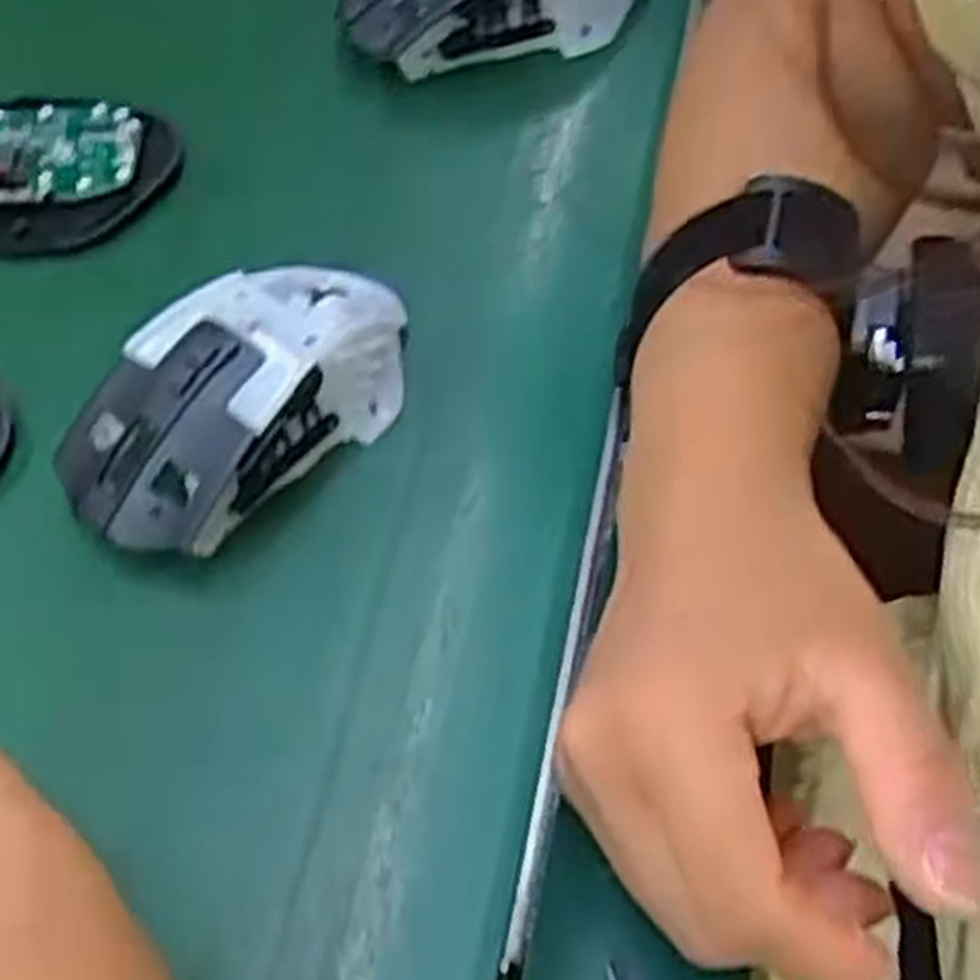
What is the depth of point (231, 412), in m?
0.337
